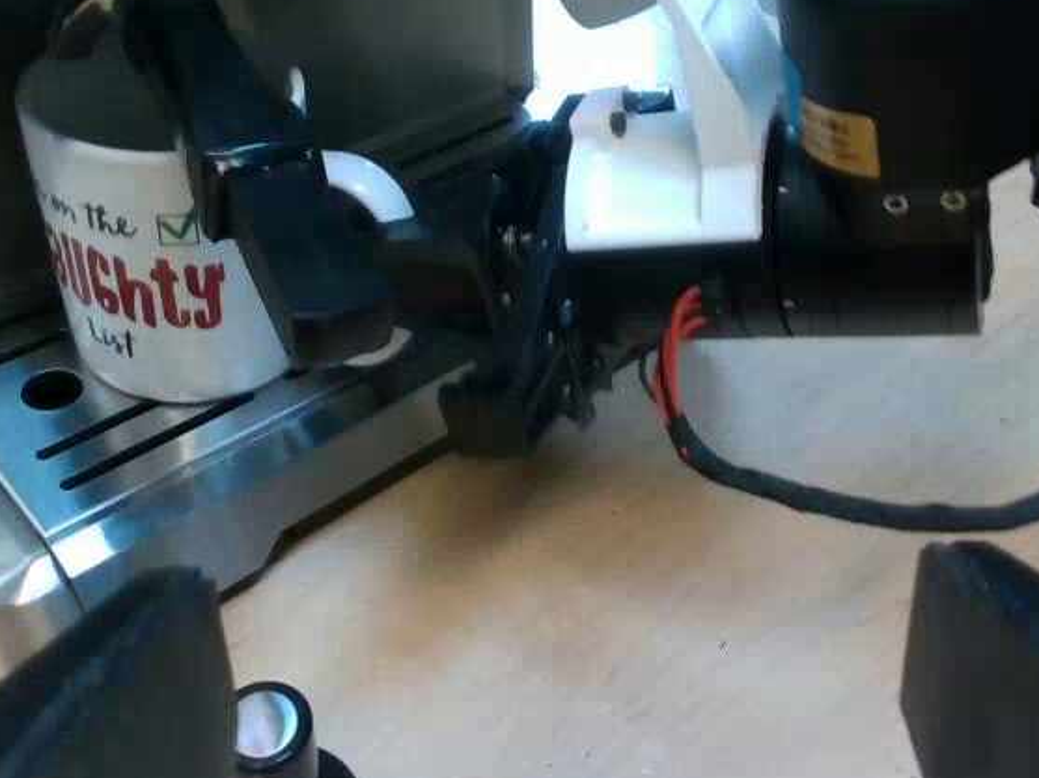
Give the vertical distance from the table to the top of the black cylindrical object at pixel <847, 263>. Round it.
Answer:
About 18 cm
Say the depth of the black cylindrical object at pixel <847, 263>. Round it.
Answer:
About 29 cm
